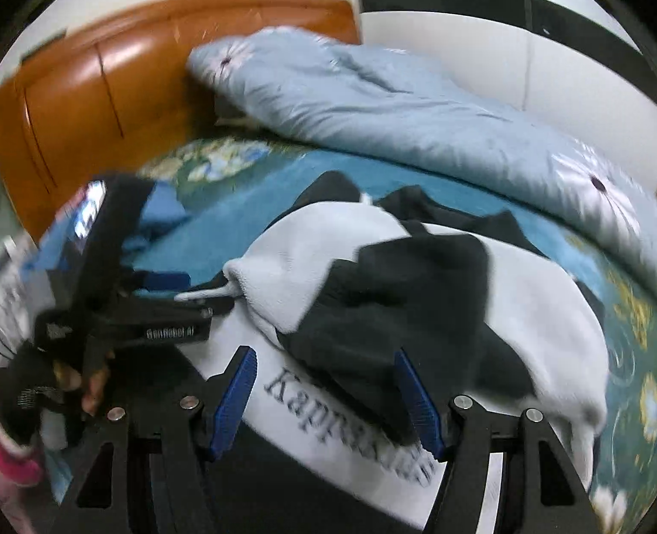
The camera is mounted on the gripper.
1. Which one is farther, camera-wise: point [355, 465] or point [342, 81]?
point [342, 81]
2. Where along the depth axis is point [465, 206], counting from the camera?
34 centimetres
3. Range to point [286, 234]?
23 centimetres
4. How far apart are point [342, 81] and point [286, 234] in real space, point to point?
65 centimetres
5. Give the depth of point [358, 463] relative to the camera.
13 centimetres
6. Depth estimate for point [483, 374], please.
14 centimetres
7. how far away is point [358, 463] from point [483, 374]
10 centimetres
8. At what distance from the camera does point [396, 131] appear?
43 centimetres
